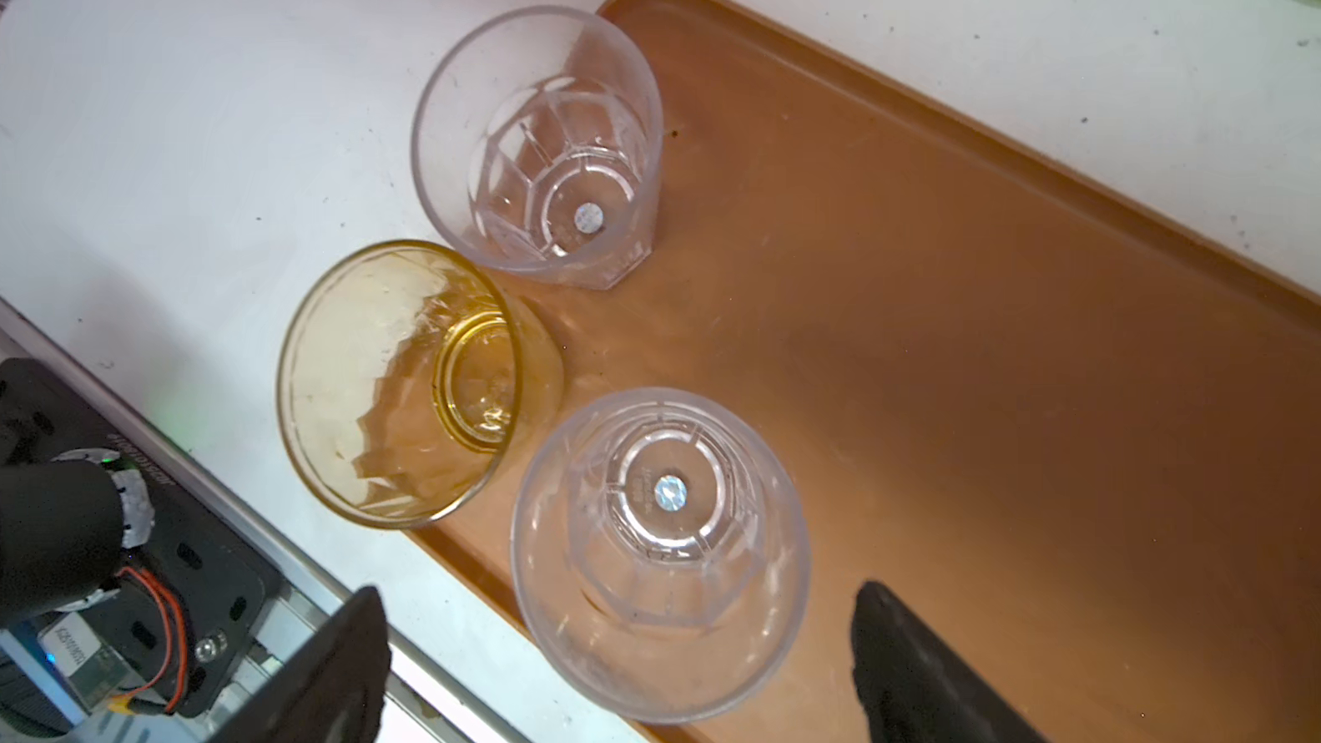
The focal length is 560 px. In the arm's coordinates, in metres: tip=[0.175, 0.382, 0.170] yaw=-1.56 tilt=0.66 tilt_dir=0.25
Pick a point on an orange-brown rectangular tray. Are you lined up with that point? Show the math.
Orange-brown rectangular tray: pixel (1123, 455)
Where the gripper would land if lowered straight down: (668, 482)
Offset right in the image ≈ 0.177 m
Offset up in the image ≈ 0.012 m
Image right, in the arm's axes = (cos(yaw), sin(yaw)) = (cos(-1.56), sin(-1.56)) = (0.011, -1.000)
Image up, in the arm's axes = (-sin(yaw), cos(yaw)) = (1.000, 0.011)
Move = offset right * image right + offset up * image up = 0.177 * (0.011, -1.000) + 0.012 * (1.000, 0.011) = (0.014, -0.177) m
Goal = tip + move = (0.175, 0.382) + (0.014, -0.177) = (0.189, 0.205) m
Distance to move = sqrt(0.014^2 + (-0.177)^2) = 0.178 m
Lined up (within 0.02 m)? 0.178 >= 0.02, so no
